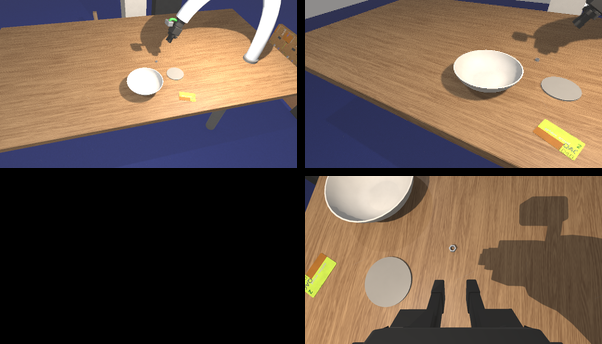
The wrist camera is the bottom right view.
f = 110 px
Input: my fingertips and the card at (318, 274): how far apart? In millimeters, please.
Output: approximately 342 millimeters
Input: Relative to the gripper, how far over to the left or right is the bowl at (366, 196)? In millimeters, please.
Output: 213 millimeters left
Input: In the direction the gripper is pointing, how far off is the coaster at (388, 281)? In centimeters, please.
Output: approximately 11.8 centimeters
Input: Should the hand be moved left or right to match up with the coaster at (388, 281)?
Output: left
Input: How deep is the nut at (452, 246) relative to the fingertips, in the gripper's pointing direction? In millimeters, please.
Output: approximately 143 millimeters
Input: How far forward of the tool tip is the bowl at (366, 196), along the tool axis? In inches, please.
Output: approximately 9.0 inches
